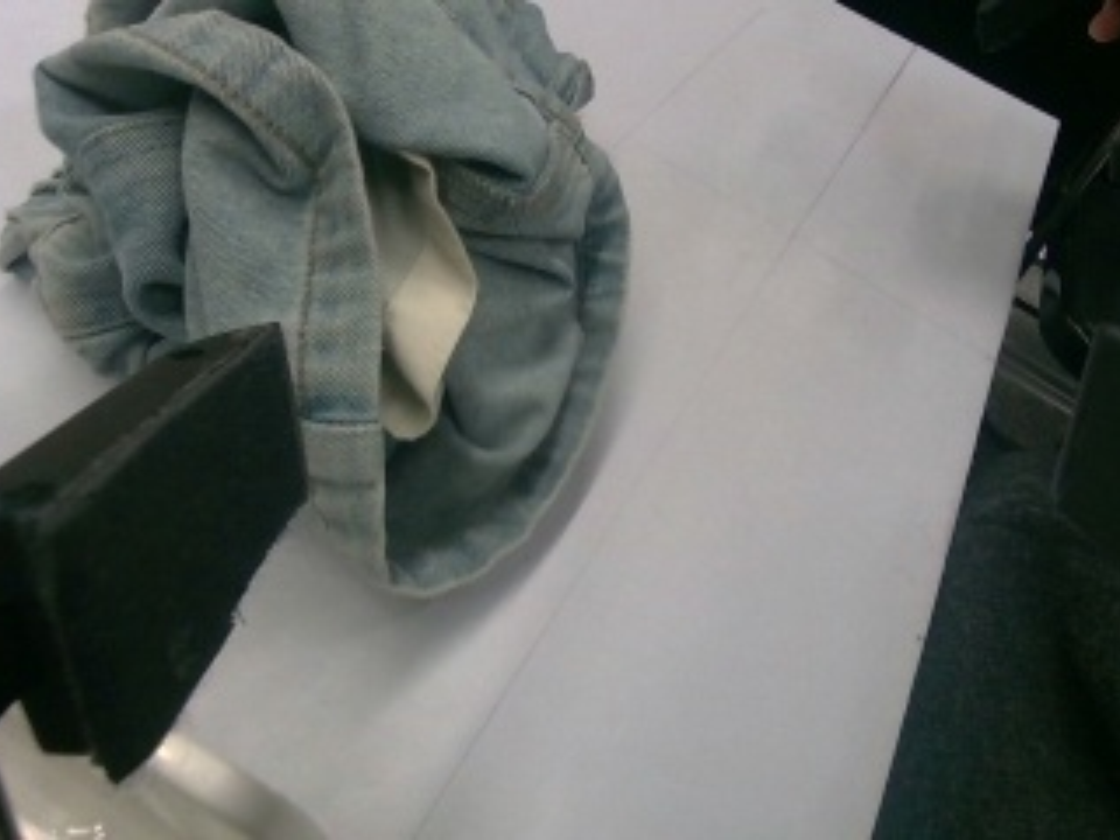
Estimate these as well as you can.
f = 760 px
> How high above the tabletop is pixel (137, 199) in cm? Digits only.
7.1
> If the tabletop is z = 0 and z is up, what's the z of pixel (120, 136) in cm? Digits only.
7.7
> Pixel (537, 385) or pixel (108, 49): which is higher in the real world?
pixel (108, 49)
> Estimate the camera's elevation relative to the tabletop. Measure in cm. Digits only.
21.3
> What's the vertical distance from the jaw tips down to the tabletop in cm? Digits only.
13.1
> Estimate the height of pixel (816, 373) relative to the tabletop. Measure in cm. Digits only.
0.0
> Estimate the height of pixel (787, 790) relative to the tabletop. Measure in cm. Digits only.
0.0
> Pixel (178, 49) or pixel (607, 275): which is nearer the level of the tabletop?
pixel (607, 275)
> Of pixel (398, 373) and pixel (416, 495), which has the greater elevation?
pixel (398, 373)
